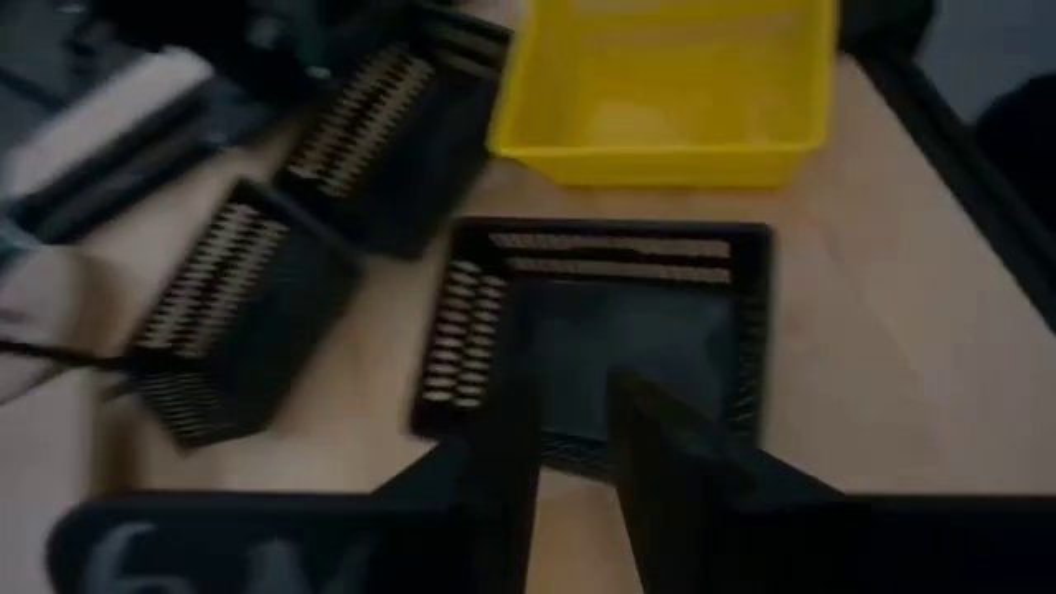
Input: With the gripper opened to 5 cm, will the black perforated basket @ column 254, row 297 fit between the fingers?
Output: No
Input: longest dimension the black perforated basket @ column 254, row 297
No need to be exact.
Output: Approx. 16 cm
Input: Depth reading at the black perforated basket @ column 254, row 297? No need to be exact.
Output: Approx. 40 cm
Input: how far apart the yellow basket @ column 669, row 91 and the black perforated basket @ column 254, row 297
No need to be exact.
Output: Approx. 32 cm
